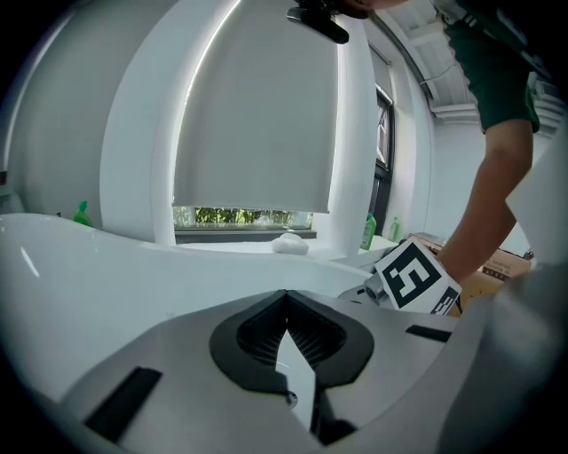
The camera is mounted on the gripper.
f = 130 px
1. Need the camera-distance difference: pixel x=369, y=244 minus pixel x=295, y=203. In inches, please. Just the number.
4.1
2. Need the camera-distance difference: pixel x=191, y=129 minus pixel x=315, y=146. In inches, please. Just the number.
-8.6
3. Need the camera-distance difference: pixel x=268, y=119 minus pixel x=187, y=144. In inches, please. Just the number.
3.6
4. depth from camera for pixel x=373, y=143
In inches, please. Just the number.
20.4
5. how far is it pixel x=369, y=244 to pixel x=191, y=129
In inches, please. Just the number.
40.6
